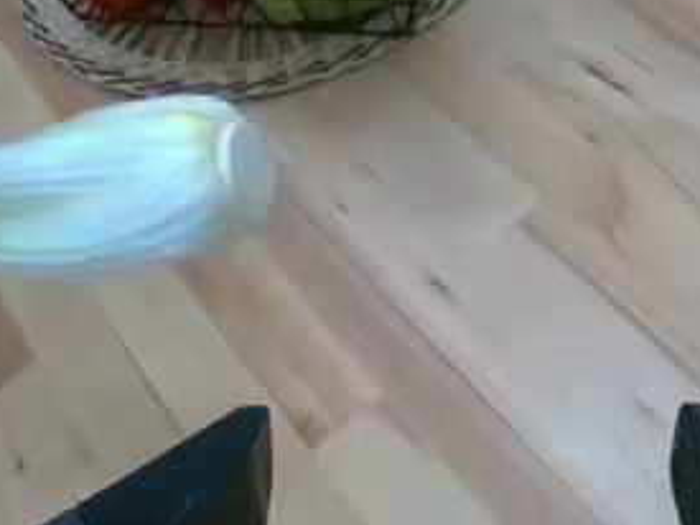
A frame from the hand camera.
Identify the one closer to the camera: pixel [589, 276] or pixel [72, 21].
Pixel [589, 276].

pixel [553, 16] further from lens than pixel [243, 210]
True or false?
True.

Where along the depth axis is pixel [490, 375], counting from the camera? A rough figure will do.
16 inches.

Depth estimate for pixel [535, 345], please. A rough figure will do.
16 inches.

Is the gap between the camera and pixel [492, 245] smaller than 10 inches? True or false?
False.

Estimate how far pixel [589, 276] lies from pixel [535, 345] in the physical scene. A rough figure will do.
2 inches.

